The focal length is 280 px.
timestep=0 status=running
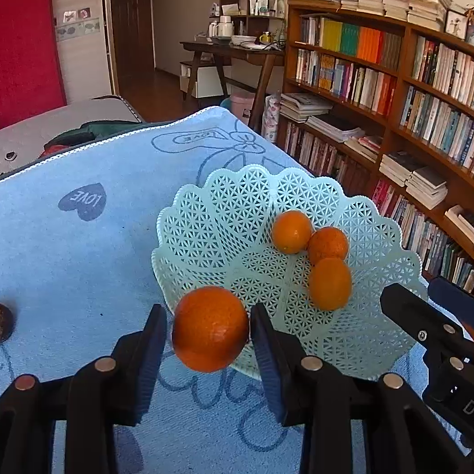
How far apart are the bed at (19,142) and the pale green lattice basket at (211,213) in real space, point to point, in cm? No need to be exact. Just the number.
169
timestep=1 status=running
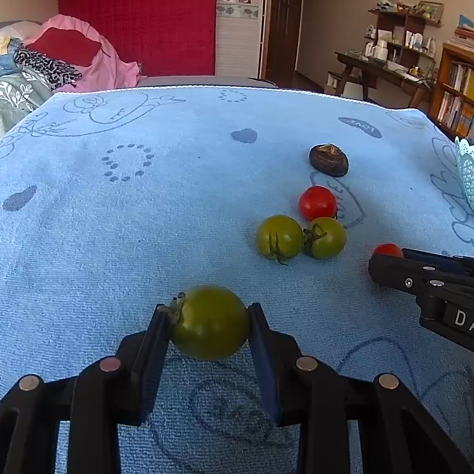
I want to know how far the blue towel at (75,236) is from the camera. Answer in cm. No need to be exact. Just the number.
18
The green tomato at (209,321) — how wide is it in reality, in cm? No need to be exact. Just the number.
3
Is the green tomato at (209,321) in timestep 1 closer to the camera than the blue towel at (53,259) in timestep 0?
yes
